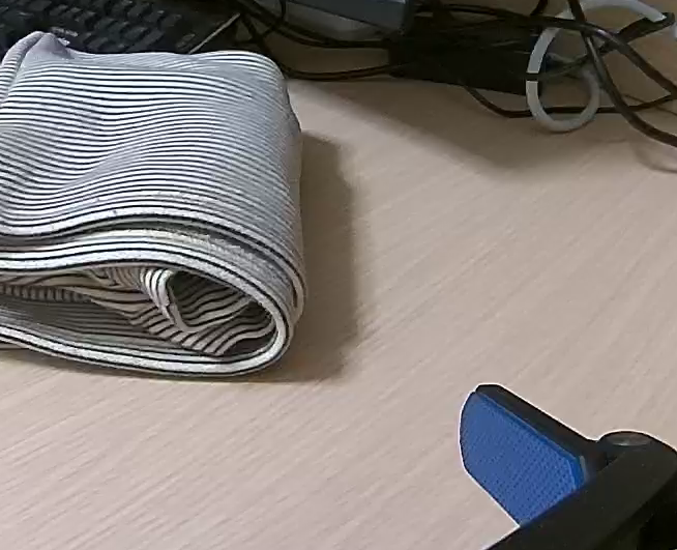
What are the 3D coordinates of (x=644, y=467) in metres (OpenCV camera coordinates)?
(0.037, 0.023, 0.085)

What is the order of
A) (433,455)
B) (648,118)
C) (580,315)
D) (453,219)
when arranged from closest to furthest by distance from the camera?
(433,455) → (580,315) → (453,219) → (648,118)

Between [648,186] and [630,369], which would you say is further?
[648,186]

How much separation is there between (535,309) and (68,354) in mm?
190

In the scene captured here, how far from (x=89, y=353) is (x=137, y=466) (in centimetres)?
5.5

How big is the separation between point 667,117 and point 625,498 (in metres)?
0.447

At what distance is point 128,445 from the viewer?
256 mm

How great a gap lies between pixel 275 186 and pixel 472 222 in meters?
0.121

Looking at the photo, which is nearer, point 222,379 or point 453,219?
point 222,379

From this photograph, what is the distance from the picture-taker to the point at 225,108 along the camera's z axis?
33.1 cm

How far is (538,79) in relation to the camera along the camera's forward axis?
16.89 inches

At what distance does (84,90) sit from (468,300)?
191 millimetres

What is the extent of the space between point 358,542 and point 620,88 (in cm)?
37.9

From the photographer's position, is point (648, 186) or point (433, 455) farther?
point (648, 186)

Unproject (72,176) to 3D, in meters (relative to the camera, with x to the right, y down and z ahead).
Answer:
(-0.105, -0.039, 0.293)

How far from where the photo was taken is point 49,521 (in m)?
0.227

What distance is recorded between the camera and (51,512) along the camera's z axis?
0.754ft

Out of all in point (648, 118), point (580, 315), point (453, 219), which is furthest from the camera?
point (648, 118)

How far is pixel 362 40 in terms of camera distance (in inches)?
21.26

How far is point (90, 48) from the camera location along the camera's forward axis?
47.2cm

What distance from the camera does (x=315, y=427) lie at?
267 mm

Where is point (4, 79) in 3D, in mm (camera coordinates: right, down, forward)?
(-154, -91, 329)

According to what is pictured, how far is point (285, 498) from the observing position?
24.1cm
